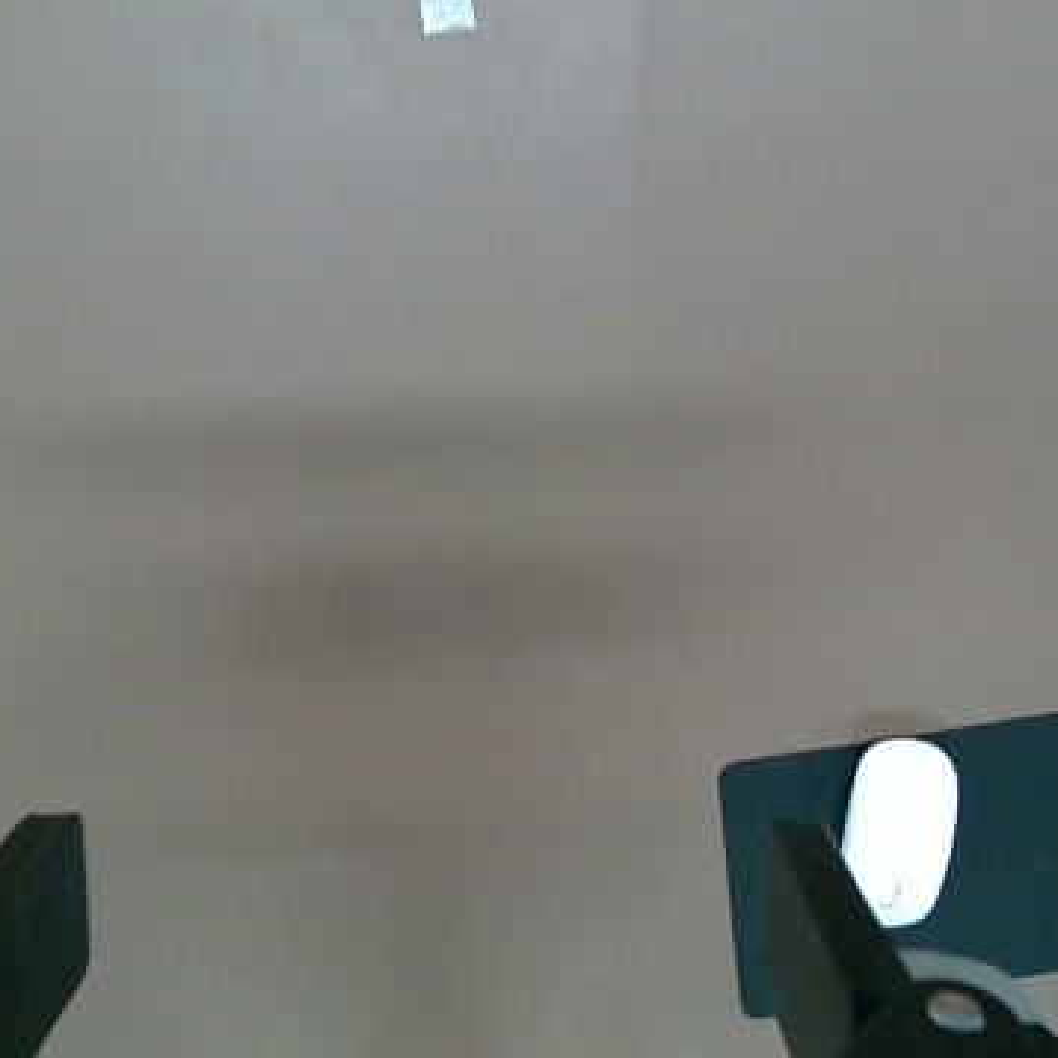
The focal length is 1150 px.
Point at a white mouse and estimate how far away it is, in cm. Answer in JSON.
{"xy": [899, 819], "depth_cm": 62.4}
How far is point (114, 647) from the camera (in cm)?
59.4
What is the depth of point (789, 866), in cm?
13.5
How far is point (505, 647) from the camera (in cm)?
60.5
